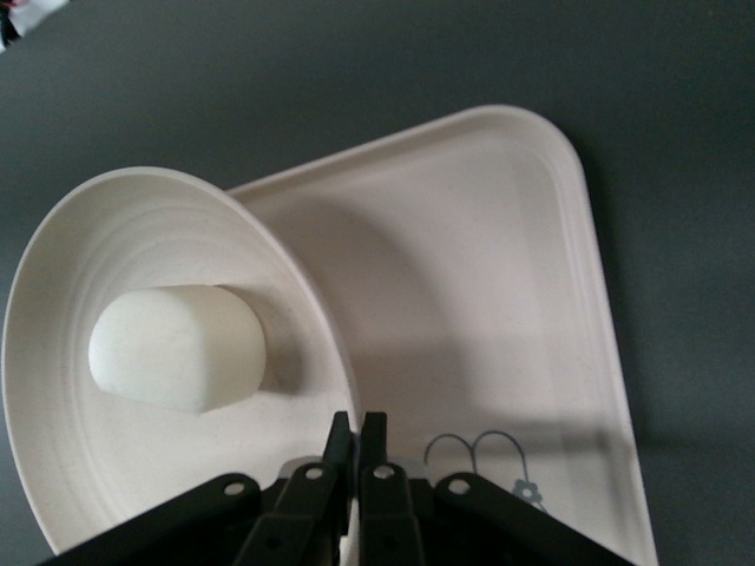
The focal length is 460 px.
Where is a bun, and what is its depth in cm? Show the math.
Position in the image: (178, 347)
Opposite edges: (176, 285), (176, 409)
Size in pixels = 409 - 285 = 124 px
Actual size ~ 4.4 cm
Distance from the camera = focal length * actual size / size in pixels = 460 * 4.4 / 124 = 16.3 cm
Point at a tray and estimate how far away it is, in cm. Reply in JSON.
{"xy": [496, 236], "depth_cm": 17.5}
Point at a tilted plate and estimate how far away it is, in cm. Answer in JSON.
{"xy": [59, 473], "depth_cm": 22.2}
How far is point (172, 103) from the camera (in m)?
0.247
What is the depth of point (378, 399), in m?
0.196
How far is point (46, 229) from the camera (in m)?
0.190
